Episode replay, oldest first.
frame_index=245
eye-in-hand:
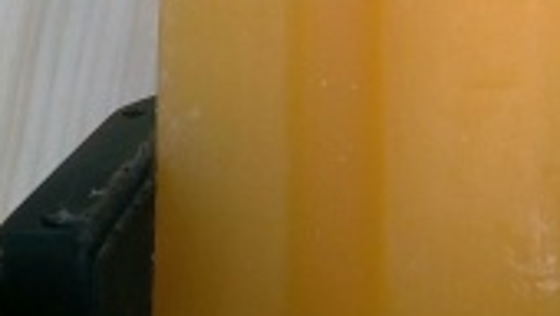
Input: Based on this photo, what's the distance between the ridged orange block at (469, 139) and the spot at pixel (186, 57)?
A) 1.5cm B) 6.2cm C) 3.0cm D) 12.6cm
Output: C) 3.0cm
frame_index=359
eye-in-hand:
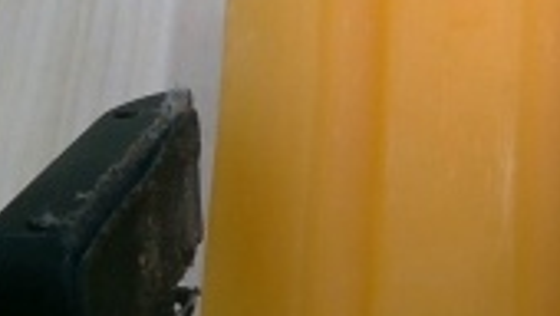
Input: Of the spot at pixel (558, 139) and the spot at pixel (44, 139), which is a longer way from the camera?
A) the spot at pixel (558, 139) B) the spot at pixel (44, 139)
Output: B) the spot at pixel (44, 139)
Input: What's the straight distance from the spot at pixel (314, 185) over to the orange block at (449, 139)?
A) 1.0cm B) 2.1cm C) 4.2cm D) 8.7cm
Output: B) 2.1cm
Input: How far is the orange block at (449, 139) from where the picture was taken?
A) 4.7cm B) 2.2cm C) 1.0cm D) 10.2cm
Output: D) 10.2cm
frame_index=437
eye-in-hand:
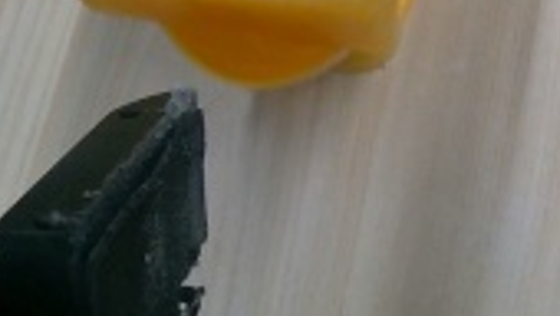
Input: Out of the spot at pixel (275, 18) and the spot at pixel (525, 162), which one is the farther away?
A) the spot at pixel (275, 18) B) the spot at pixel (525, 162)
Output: B) the spot at pixel (525, 162)
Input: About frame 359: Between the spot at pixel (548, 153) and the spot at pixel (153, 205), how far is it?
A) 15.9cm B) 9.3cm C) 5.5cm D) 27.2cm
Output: C) 5.5cm
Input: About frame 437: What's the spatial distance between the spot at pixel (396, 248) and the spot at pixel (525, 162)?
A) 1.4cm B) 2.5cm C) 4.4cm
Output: C) 4.4cm
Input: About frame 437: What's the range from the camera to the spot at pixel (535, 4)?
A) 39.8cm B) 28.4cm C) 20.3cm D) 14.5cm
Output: C) 20.3cm
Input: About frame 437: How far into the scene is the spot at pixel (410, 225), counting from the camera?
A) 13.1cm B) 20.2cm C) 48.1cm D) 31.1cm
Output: B) 20.2cm
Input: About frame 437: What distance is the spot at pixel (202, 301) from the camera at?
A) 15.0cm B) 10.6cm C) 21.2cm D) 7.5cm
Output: C) 21.2cm
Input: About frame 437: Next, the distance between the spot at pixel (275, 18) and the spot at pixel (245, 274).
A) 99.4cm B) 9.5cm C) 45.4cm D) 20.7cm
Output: B) 9.5cm
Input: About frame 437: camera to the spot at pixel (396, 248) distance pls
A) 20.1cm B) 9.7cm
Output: A) 20.1cm
